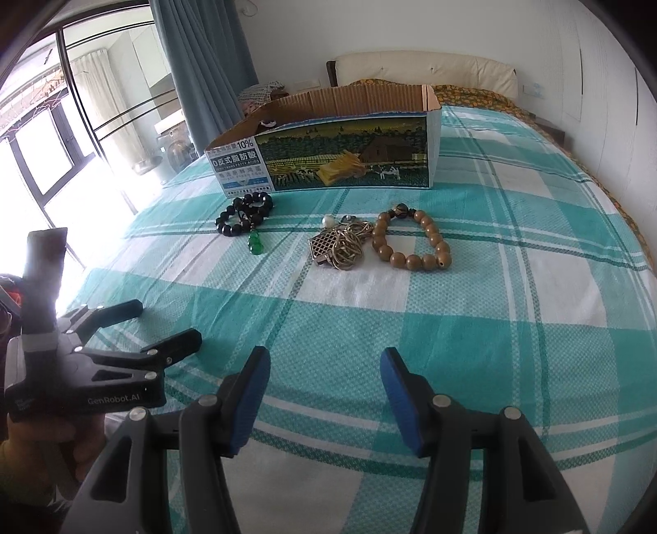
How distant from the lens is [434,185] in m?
0.241

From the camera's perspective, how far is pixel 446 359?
12.7cm

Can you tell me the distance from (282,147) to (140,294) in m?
0.229

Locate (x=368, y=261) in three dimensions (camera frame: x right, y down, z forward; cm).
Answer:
(3.4, -1.8, 18.8)

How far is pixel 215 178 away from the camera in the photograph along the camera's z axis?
0.402m

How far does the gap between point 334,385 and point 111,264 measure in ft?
1.336

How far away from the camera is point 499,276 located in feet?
0.498

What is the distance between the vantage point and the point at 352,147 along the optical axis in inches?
8.89

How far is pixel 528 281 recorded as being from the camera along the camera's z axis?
0.462 feet

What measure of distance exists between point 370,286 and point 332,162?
0.152 meters

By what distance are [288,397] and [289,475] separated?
4.6 centimetres

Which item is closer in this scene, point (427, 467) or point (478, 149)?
point (427, 467)

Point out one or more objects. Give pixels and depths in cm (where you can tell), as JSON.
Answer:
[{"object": "tan bracelet", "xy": [413, 240]}, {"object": "box", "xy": [345, 156], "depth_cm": 23.7}, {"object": "metal charm", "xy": [338, 246], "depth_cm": 18.5}]

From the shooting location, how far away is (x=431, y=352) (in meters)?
0.132

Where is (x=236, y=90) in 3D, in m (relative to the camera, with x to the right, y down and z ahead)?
(-0.859, -1.904, 1.827)

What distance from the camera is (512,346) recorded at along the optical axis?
0.118 metres

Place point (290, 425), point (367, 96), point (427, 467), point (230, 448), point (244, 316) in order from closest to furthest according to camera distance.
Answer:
1. point (230, 448)
2. point (427, 467)
3. point (290, 425)
4. point (244, 316)
5. point (367, 96)

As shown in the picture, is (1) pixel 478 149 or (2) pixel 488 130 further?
(2) pixel 488 130
